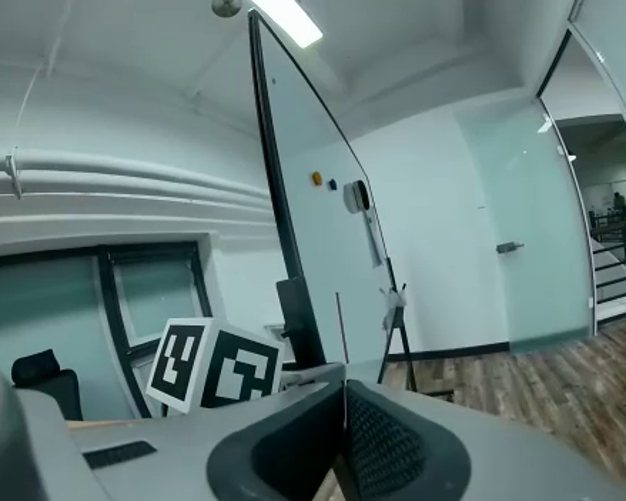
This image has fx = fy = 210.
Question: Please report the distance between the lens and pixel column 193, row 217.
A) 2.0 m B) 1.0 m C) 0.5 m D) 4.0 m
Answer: A

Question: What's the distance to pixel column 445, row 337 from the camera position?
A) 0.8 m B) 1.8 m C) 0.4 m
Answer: B

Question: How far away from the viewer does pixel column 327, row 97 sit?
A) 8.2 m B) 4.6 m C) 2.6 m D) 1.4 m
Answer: C

